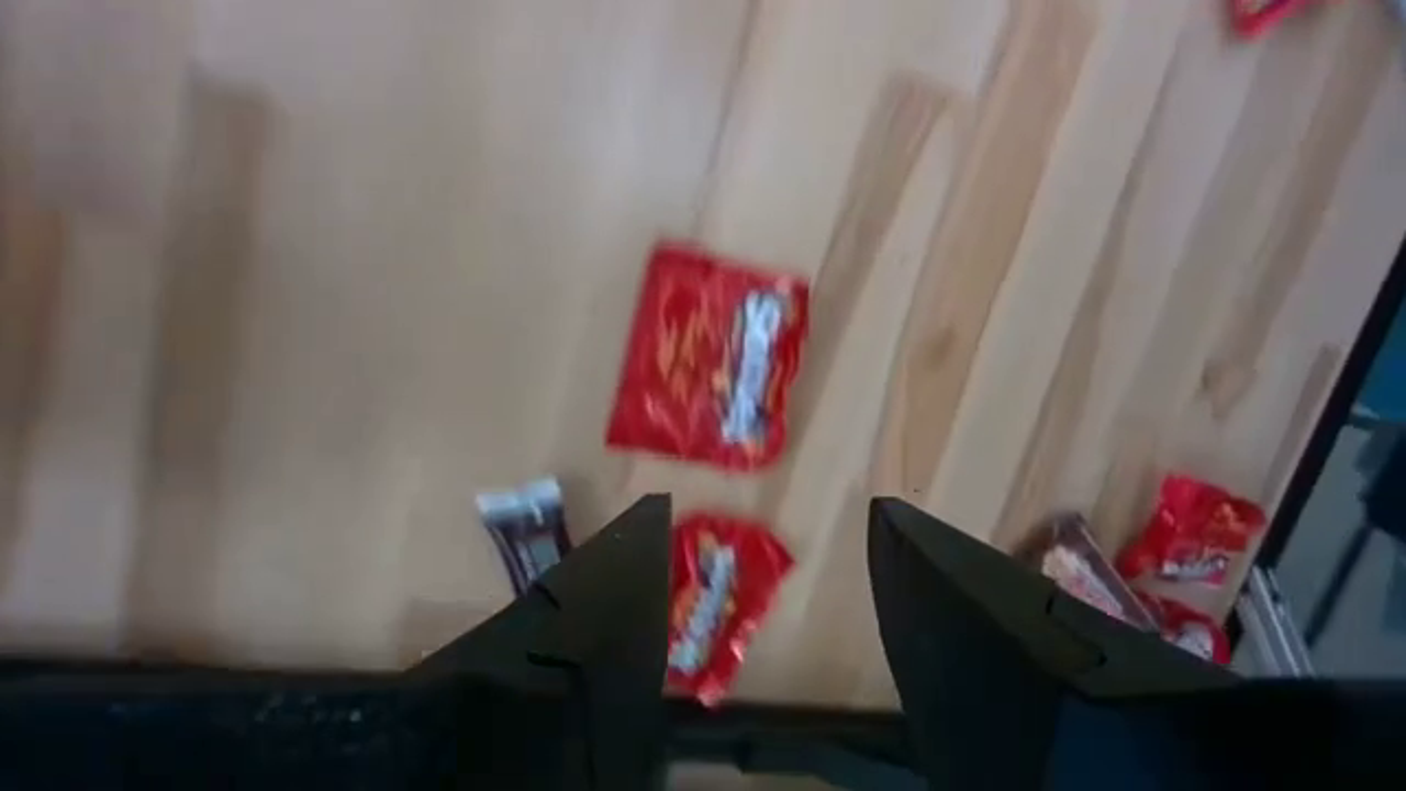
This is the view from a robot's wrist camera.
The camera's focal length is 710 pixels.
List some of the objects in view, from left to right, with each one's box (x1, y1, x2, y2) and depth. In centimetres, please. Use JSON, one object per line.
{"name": "dark chocolate bar wrapper", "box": [477, 479, 571, 595], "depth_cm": 26.9}
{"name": "red snack packet", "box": [606, 244, 808, 470], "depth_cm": 27.7}
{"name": "red snack packet", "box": [668, 514, 793, 705], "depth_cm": 29.9}
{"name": "dark chocolate bar wrapper", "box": [1013, 512, 1158, 631], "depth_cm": 35.1}
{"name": "red snack packet", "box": [1116, 475, 1265, 584], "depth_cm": 35.2}

